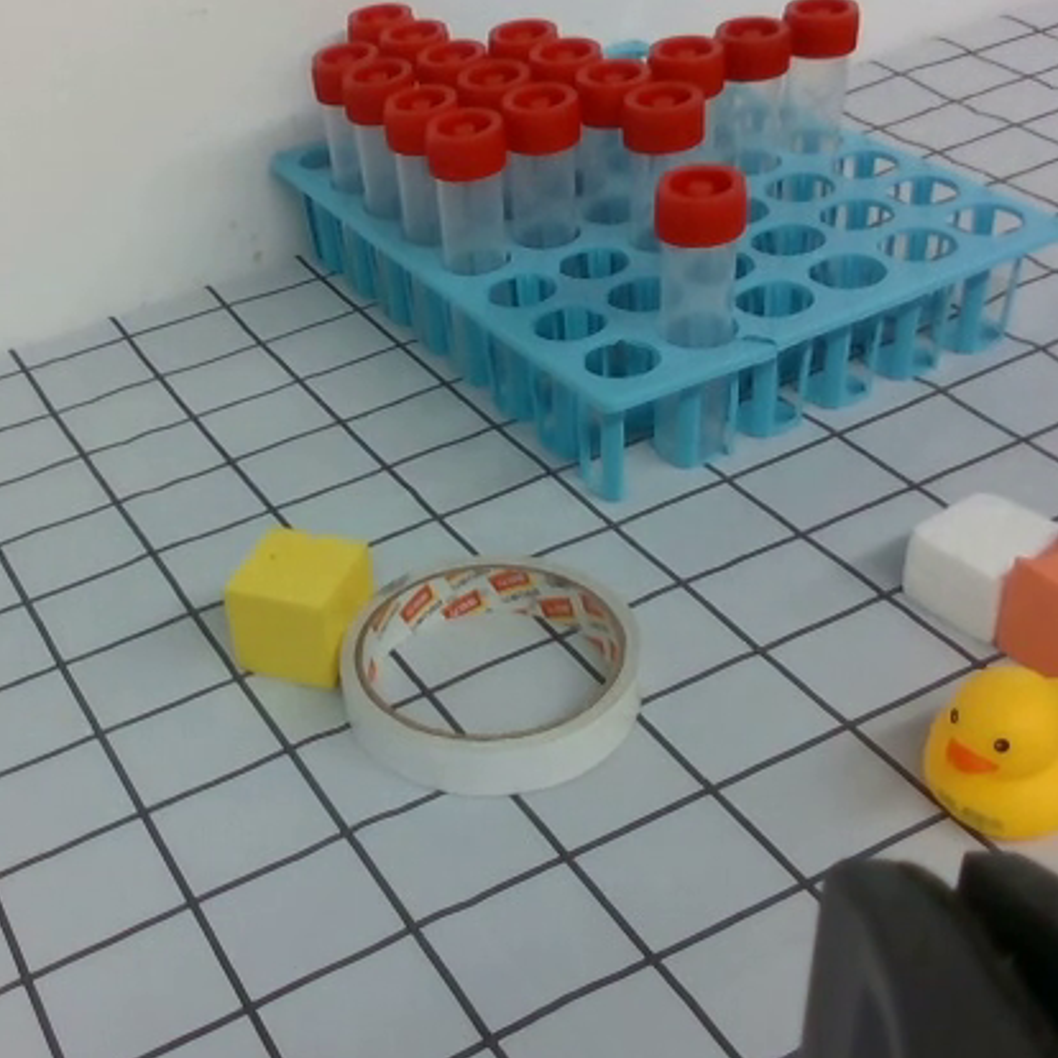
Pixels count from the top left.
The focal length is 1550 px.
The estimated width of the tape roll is 9 centimetres.
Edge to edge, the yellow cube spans 4 centimetres.
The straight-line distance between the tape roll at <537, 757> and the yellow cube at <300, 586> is 9 centimetres.
